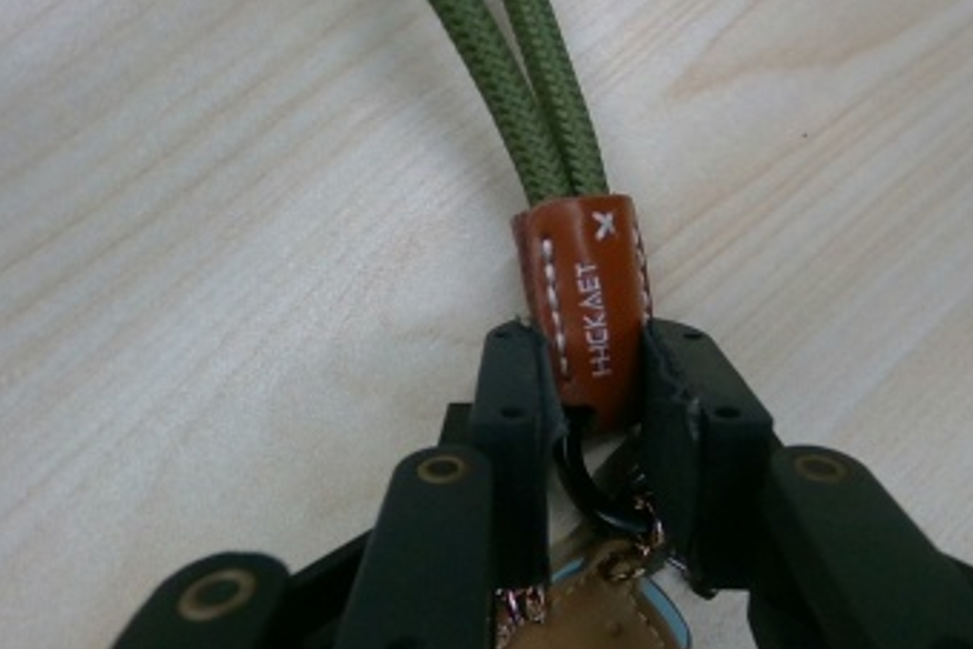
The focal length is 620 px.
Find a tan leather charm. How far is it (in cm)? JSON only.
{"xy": [576, 233], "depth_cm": 8.4}
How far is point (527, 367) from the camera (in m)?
0.080
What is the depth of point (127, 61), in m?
0.105
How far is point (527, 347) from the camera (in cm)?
8.5
